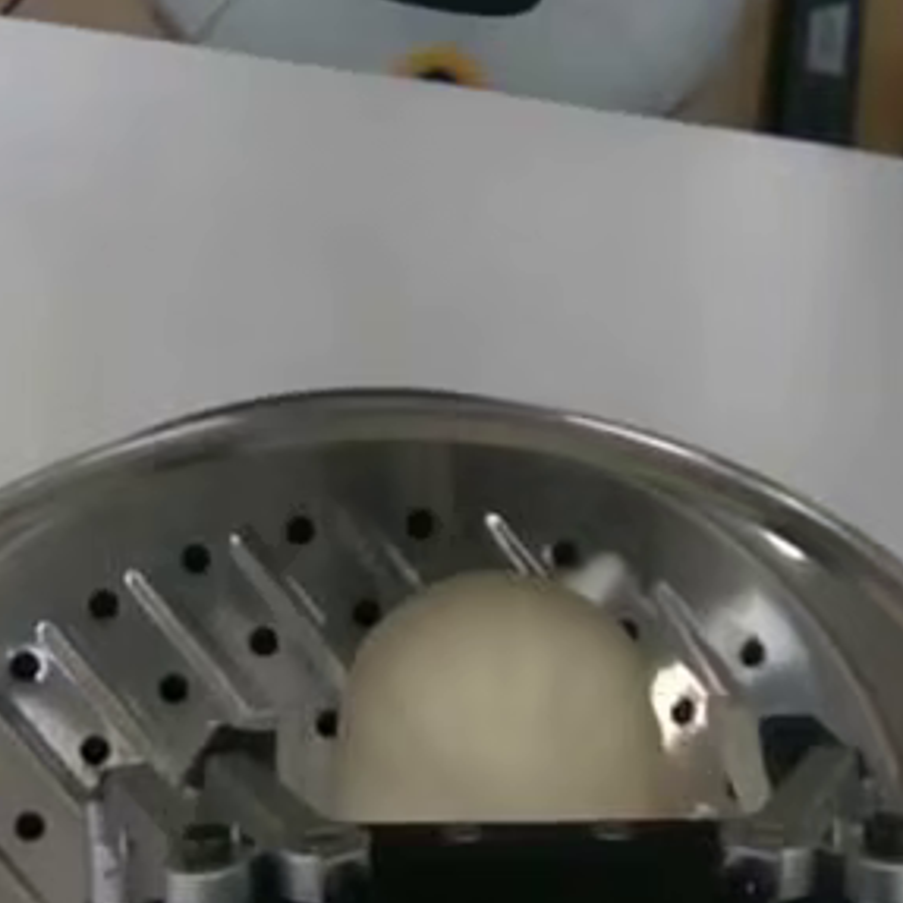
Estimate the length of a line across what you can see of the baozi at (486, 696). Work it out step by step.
Physical span: about 7.0 cm
Edges: (341, 696), (649, 696)
Span in pixels = 649 - 341 = 308 px
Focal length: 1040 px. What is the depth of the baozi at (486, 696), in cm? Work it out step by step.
Depth = focal length * physical span / span in pixels = 1040 * 7.0 / 308 = 23.6 cm
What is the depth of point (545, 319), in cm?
39.4
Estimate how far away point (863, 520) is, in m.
0.417
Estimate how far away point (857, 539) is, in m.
0.180
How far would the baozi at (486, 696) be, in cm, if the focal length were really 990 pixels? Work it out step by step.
Depth = focal length * physical span / span in pixels = 990 * 7.0 / 308 = 22.5 cm
